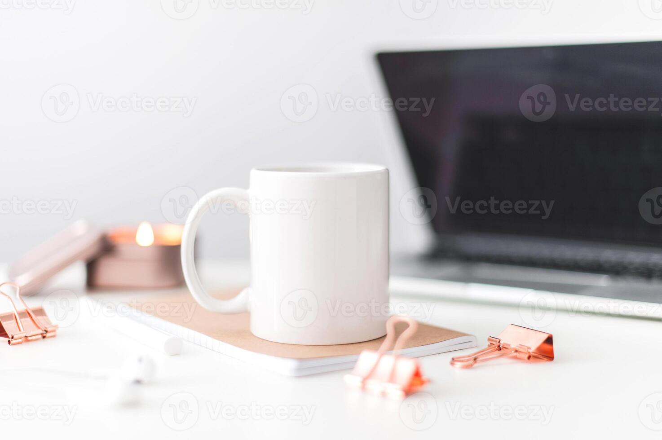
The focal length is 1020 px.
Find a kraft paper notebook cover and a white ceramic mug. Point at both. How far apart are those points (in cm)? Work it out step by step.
Kraft paper notebook cover: pixel (278, 353), depth ≈ 54.4 cm
White ceramic mug: pixel (308, 253), depth ≈ 55.5 cm
Offset across the image ≈ 5.5 cm
Depth offset = 55.5 − 54.4 = 1.1 cm
Straight-line distance = √(offset across the image² + depth offset²) = √(5.5² + 1.1²) = 5.6 cm
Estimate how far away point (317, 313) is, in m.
0.55
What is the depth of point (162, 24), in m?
1.02
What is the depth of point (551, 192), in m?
0.84
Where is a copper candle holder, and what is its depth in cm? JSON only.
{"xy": [139, 258], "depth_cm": 75.2}
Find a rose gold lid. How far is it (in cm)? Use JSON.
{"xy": [56, 255], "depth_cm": 73.5}
